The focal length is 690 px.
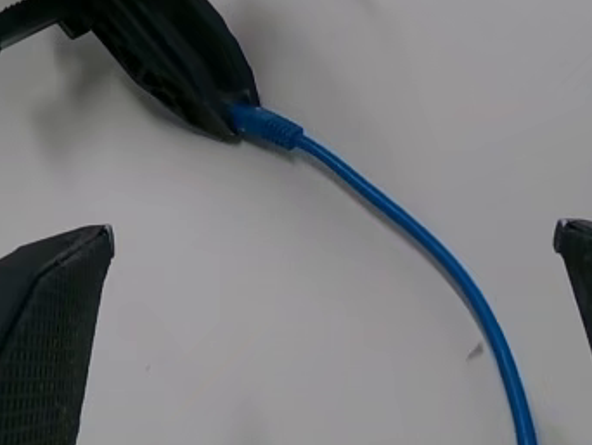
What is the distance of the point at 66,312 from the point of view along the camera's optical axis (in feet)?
0.268

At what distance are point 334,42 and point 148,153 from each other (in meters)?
0.092

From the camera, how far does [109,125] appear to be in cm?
26.7

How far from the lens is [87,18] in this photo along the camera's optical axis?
25.4 cm

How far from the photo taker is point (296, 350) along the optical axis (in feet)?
0.682

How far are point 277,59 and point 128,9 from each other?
0.066 meters

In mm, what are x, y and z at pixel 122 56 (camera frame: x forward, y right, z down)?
(260, -67, -64)

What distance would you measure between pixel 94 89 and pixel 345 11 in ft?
0.373

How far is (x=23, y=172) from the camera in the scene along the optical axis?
0.842ft

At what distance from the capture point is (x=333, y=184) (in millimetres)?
243

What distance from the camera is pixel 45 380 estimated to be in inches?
2.92

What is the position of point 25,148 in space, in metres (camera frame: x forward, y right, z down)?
(0.263, -0.106, -0.029)

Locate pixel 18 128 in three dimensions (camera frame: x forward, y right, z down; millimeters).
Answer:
(269, -111, -37)

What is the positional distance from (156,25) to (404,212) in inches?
4.39

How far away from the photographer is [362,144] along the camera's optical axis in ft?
0.828

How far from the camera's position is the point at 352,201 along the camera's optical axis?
0.782 feet
